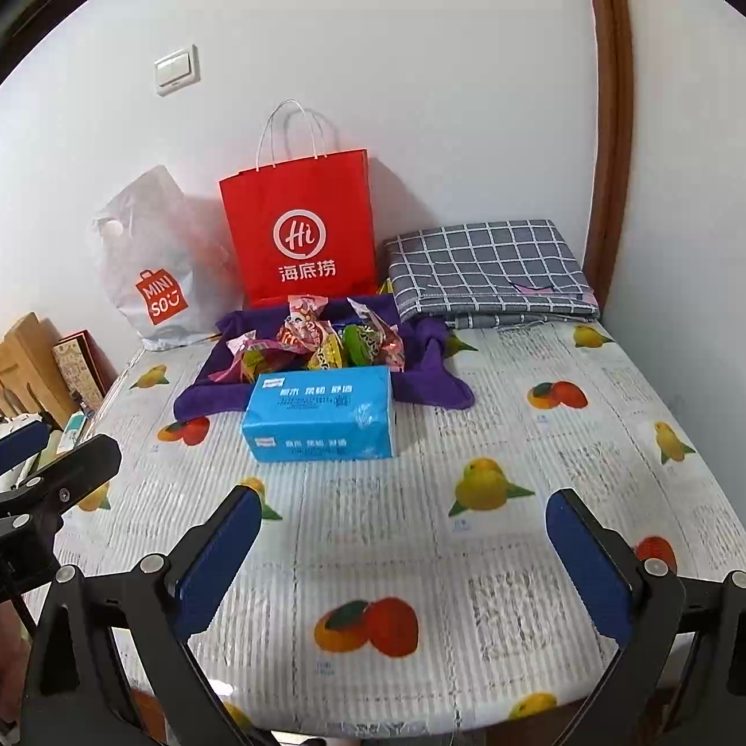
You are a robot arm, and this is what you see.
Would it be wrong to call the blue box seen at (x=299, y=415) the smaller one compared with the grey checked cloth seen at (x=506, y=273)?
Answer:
no
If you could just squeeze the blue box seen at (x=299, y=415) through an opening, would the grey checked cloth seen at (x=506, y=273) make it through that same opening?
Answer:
no
